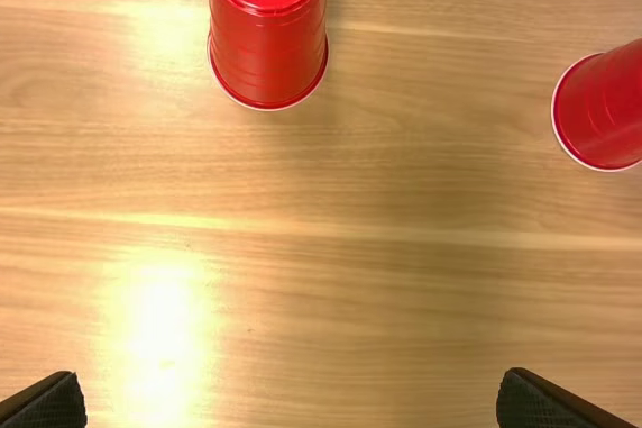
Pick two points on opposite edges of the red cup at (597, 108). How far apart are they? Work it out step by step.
Real span ≈ 8.8 cm
Edge pixels: (597, 54), (597, 169)
Span in pixels = 169 - 54 = 115 px
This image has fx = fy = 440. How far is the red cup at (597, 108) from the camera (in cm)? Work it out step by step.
Distance = focal length * real span / span in pixels = 440 * 8.8 / 115 = 33.7 cm
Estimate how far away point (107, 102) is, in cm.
34.1
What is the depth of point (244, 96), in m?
0.34
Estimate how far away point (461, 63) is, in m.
0.35
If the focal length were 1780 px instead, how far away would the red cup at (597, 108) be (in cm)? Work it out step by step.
Distance = focal length * real span / span in pixels = 1780 * 8.8 / 115 = 136.2 cm
